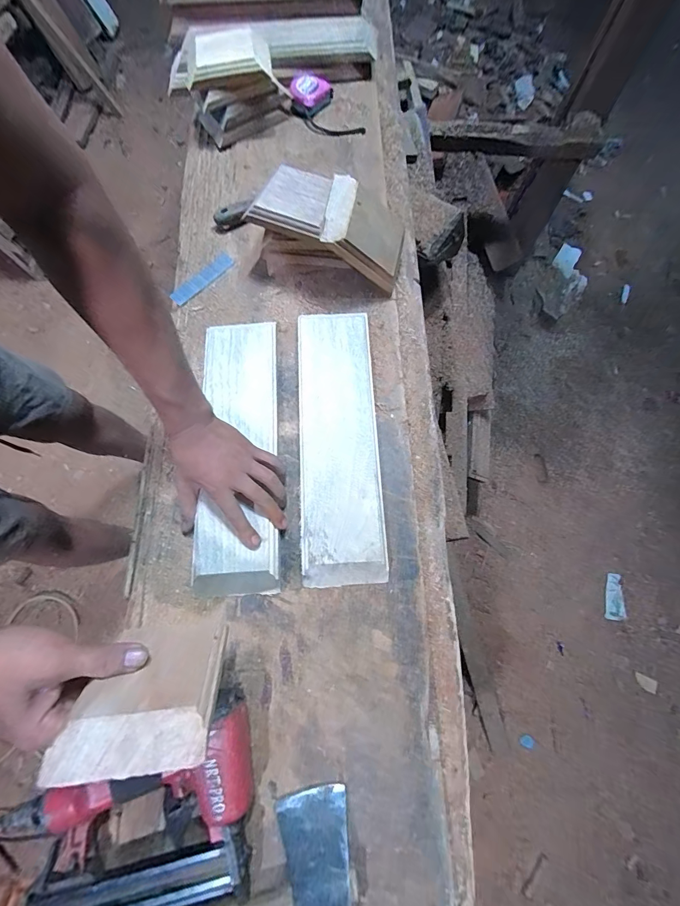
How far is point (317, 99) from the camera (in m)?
0.681
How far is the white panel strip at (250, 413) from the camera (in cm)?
50.2
